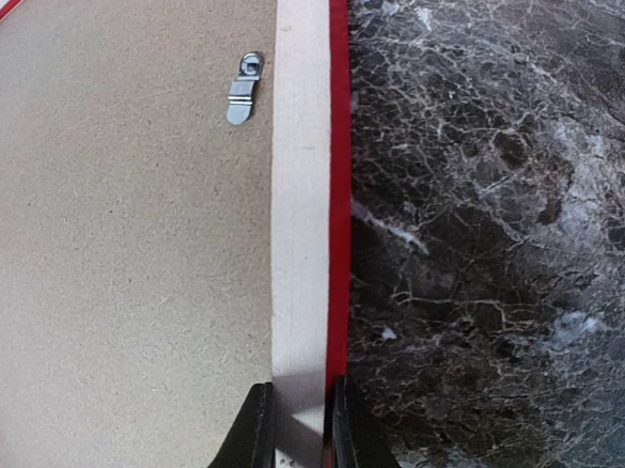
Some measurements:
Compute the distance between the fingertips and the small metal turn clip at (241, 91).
about 9.6 centimetres
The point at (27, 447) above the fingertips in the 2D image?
no
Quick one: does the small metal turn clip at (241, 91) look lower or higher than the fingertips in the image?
higher
